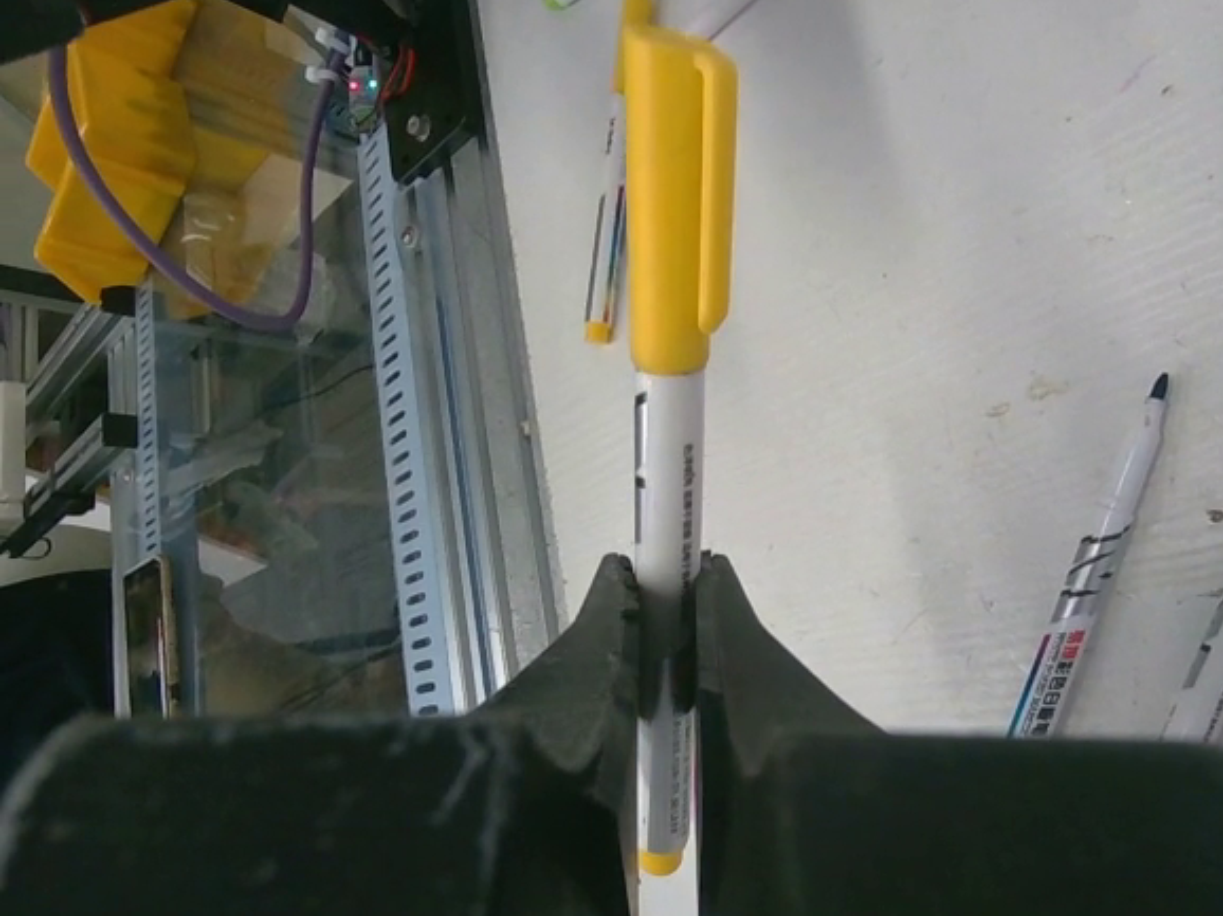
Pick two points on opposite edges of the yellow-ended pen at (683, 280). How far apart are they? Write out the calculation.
True span ≈ 9.6 cm
Opposite edges: (678, 33), (693, 736)
Apparent span = √((693 − 678)² + (736 − 33)²) = 703 px
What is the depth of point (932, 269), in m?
0.249
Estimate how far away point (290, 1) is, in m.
0.397
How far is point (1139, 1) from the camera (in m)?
0.217
